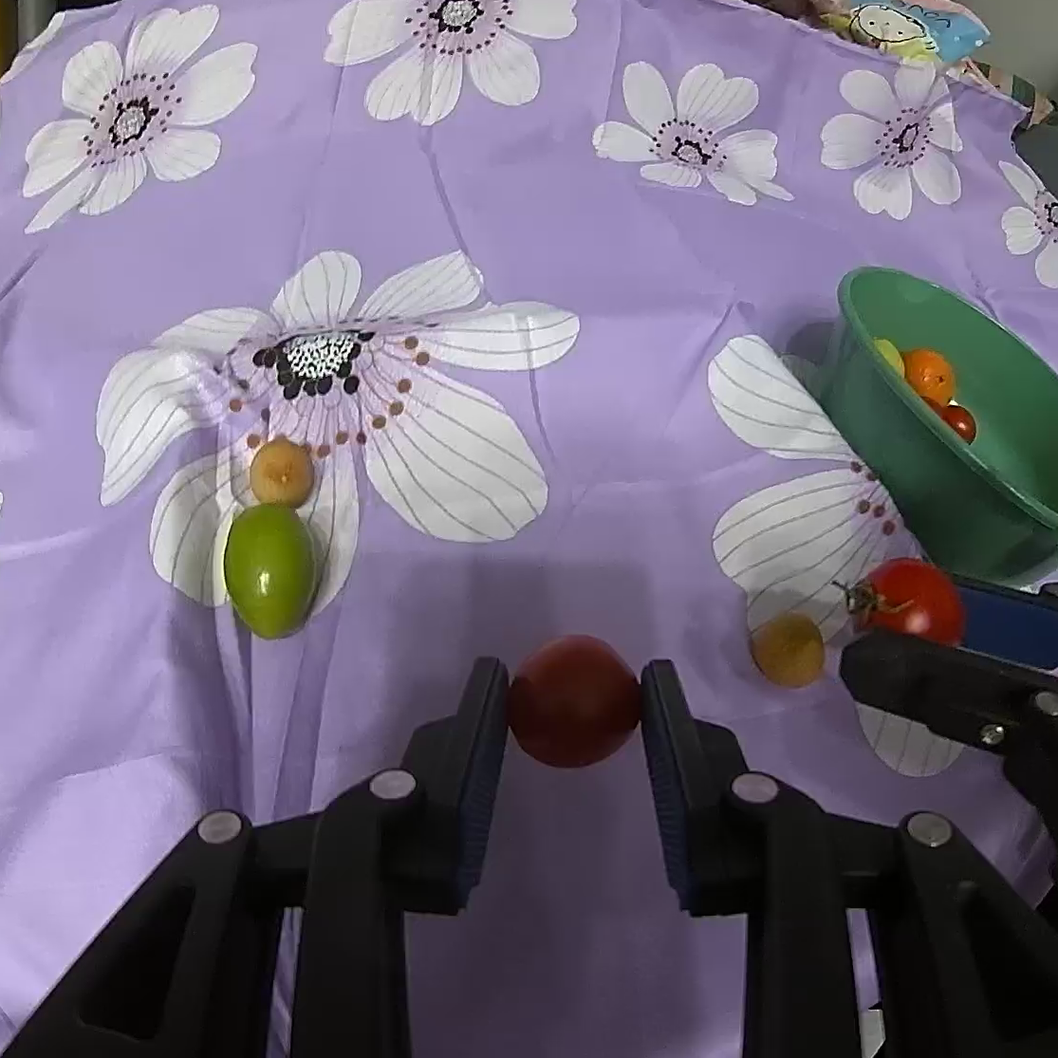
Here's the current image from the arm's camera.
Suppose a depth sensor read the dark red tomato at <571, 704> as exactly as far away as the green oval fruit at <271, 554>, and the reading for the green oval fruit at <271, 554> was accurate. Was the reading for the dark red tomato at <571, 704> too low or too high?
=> too high
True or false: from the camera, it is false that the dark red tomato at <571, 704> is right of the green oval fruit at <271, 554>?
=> false
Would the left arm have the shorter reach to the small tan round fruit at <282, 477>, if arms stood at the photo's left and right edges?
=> yes
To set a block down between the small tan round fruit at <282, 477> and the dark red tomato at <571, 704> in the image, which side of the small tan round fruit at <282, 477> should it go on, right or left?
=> right
